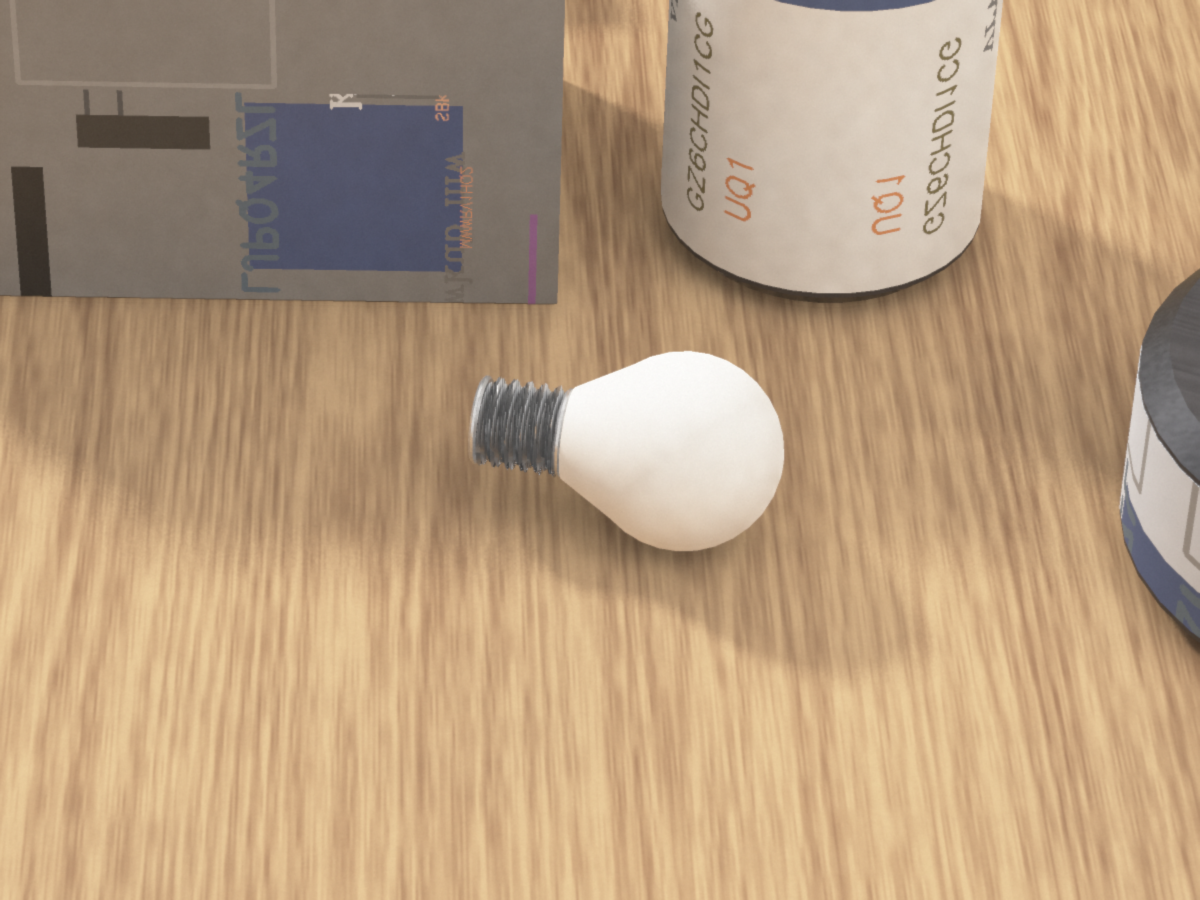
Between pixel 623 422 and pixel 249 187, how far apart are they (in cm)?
8.4

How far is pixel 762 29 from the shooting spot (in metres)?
0.63

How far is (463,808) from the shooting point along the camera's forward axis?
1.869 feet

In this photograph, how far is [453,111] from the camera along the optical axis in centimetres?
63.7

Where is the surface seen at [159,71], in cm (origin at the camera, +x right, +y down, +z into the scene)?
(-6.8, -5.8, 63.2)

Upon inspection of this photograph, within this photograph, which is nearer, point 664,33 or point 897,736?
point 897,736

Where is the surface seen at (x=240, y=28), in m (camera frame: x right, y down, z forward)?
(-0.055, -0.065, 0.627)

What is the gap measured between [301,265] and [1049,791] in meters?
0.16

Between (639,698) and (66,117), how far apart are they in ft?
0.44

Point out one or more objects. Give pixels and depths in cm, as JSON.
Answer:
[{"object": "bulb", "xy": [645, 445], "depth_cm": 59.6}]

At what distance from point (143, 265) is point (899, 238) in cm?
12.1

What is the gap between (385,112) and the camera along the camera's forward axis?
63.7 centimetres

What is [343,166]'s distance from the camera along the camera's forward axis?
64.4 cm

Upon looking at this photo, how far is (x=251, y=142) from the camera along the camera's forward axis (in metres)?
0.64

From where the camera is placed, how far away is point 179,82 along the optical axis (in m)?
0.63

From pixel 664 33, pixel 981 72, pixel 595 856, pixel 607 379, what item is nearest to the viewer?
pixel 595 856

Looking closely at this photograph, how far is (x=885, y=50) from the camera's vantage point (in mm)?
630

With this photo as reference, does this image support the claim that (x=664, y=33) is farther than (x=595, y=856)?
Yes
